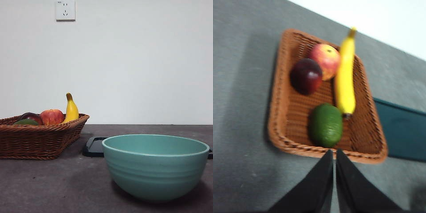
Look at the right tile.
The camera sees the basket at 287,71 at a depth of 14.8 inches.
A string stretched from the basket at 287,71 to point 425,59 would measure 28.2 inches.
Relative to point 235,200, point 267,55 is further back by 7.4 inches.
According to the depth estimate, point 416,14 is 27.1 inches from the camera.
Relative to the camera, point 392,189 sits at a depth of 14.3 inches.
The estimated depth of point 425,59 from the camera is 33.4 inches.
